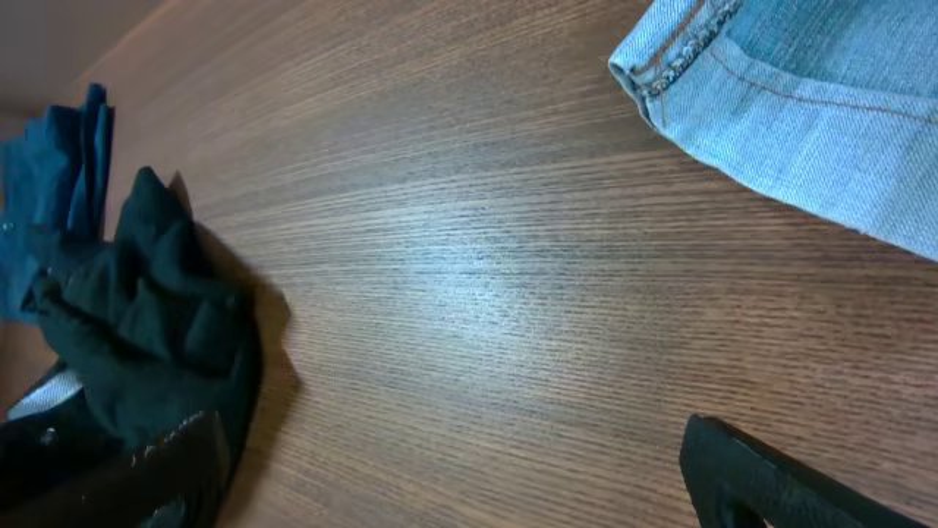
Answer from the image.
Tell me how much farther the gripper must advance to line up with the fabric at 786,85. Reply in plain English.
Answer:
Measured along the approach axis, the fingertips are short of the fabric at 786,85 by 7 cm.
How far the fingers are from the dark cloth at 148,327? Reply in plain English.
Answer:
The gap from the gripper tips to the dark cloth at 148,327 is around 30 cm.
Looking at the wrist camera feed, what's the up/down separation between the fabric at 786,85 and the gripper's pointing line? Reply in plain English.
Answer:
According to the wrist camera, the fabric at 786,85 sits relative to the claw's center line at 6 cm up.
For the fabric at 786,85, what's the left/right correction for the gripper? Reply in plain English.
Answer:
Measured sideways from the fingers, the position of the fabric at 786,85 is 9 cm right.
